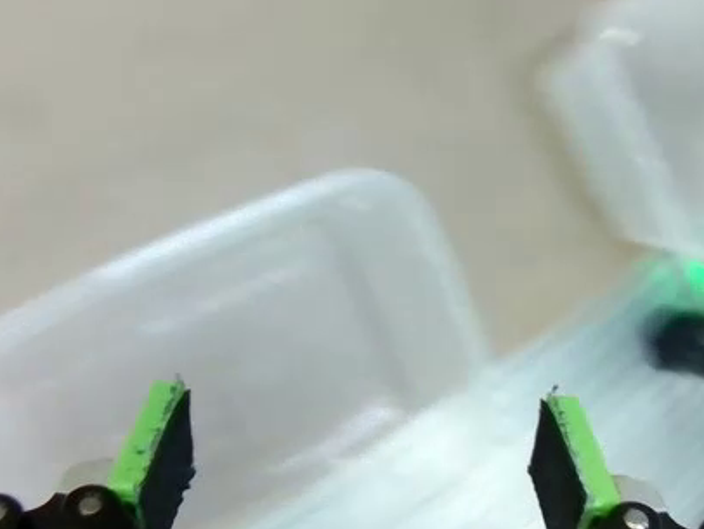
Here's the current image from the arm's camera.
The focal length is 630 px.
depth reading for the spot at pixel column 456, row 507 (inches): 24.8
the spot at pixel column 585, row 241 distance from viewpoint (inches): 19.9
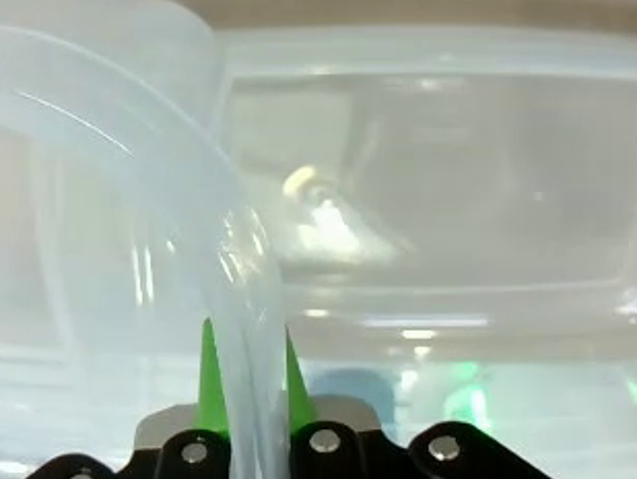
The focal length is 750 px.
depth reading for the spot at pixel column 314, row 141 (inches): 13.9
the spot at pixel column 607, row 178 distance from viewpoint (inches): 14.5
